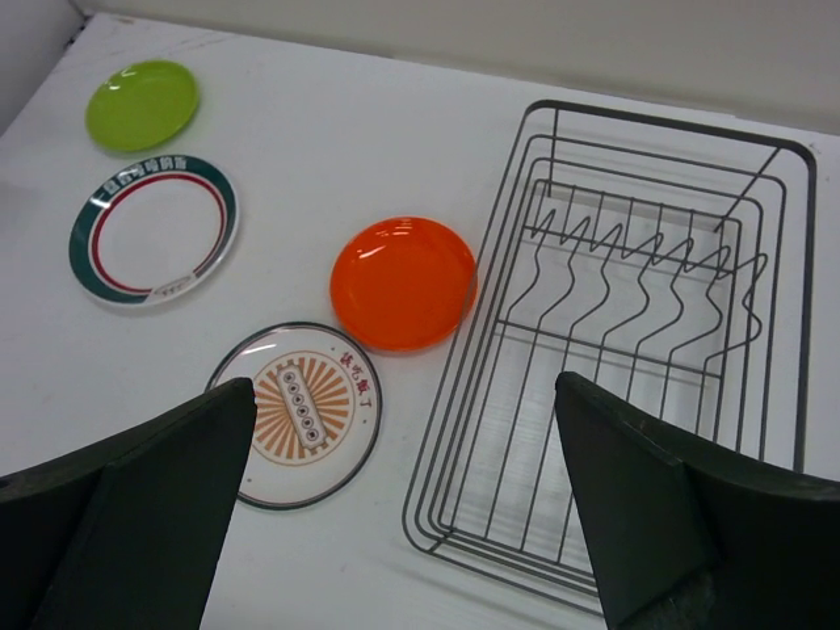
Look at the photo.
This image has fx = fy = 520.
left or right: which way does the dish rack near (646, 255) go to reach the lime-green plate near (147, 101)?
left
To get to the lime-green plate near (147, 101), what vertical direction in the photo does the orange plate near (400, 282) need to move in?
up
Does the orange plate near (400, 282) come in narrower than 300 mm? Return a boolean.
True
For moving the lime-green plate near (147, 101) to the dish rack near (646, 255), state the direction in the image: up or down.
down
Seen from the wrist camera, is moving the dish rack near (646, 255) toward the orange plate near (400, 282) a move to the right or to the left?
left
